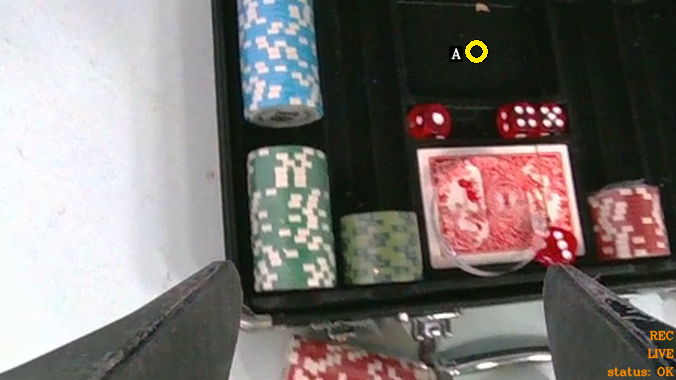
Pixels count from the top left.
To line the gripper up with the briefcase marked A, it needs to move 5.2 cm to the right.
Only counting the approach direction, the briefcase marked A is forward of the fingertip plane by 23.8 cm.
